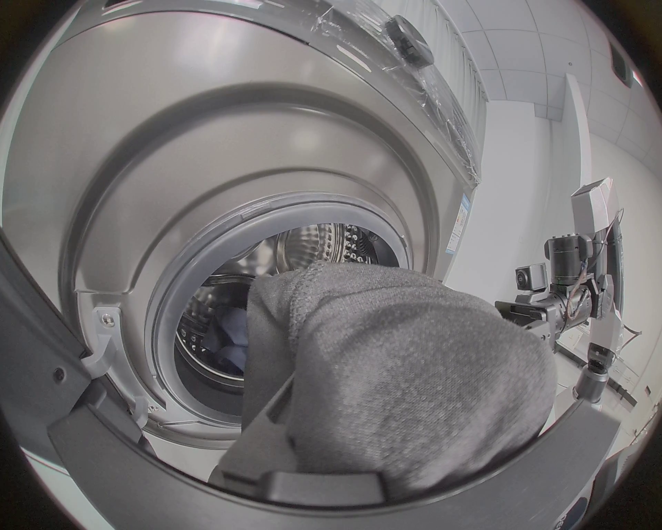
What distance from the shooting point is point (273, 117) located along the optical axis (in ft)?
0.287

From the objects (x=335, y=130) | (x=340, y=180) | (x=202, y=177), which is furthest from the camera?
(x=340, y=180)

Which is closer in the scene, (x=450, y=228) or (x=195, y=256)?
(x=195, y=256)

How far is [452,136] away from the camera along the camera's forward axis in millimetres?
169

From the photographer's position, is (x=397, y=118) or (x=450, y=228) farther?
(x=450, y=228)

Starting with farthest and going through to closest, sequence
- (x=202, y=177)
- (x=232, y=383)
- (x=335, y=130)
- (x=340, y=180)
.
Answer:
(x=232, y=383) → (x=340, y=180) → (x=335, y=130) → (x=202, y=177)

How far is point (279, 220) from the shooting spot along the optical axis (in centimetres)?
11.3

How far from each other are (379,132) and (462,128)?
18.5cm

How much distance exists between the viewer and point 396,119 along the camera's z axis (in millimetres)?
124

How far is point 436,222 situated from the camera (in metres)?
0.234

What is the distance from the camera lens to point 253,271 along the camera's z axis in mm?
418

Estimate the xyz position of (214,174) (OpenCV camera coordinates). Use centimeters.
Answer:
(-6.7, -5.2, 8.6)

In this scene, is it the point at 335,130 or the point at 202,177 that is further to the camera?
the point at 335,130

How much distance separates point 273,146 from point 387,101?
0.334ft

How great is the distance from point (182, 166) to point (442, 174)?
26.1 cm

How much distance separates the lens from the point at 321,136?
0.110 metres

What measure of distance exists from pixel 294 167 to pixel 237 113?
50 millimetres

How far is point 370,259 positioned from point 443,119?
212mm

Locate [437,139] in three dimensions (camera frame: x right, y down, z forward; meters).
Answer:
(0.122, -0.142, 0.161)

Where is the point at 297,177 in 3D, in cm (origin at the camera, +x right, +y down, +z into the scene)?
(-2.3, -5.9, 11.5)

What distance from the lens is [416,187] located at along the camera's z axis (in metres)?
0.184

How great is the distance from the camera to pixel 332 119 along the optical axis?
10.6 centimetres

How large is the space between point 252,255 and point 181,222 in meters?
0.331
